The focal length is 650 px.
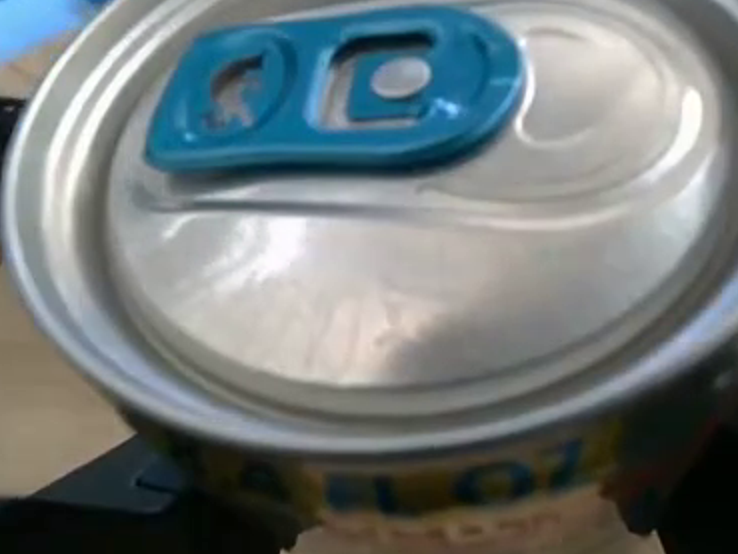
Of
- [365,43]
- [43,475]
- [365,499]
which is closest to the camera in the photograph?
[365,499]

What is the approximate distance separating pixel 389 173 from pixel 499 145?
0.041ft

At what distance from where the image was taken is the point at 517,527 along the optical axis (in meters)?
0.066

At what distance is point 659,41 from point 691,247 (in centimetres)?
2.7

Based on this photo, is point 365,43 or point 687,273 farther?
point 365,43

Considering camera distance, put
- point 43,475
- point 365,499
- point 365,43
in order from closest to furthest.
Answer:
1. point 365,499
2. point 365,43
3. point 43,475

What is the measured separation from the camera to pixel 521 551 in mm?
72

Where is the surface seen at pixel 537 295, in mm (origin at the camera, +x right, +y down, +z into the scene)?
(16, 2, 63)

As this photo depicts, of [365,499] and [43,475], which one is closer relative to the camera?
[365,499]

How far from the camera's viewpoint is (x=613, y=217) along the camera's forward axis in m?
0.065

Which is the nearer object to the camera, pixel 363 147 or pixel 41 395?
pixel 363 147

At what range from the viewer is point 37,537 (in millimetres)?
41

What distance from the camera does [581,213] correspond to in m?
0.065

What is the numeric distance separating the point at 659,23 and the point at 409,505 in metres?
0.061

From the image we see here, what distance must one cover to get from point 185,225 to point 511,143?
0.038 meters

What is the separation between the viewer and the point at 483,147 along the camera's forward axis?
2.77 inches

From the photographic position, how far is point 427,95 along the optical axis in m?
0.073

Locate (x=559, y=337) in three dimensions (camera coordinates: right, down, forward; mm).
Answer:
(18, 6, 60)

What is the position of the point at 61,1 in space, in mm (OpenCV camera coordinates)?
(-1162, -1047, 2492)

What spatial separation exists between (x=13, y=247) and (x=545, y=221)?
56 mm

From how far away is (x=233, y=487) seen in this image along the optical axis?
0.062m

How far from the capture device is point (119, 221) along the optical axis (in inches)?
3.06
